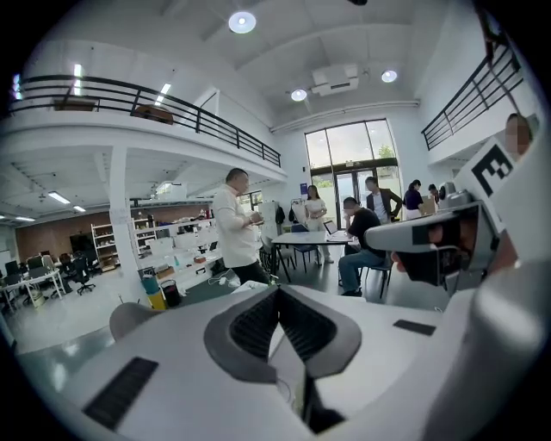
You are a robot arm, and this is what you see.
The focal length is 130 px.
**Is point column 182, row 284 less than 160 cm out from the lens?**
no

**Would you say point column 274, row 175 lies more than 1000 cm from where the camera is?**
no

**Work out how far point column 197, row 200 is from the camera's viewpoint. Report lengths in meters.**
The depth is 2.262 m.

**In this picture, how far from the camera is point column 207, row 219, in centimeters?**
Point column 207, row 219 sits about 245.8 cm away.

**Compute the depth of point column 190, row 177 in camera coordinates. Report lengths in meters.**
Around 3.781 m.

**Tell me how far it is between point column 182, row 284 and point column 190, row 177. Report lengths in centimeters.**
328.9 cm or so.

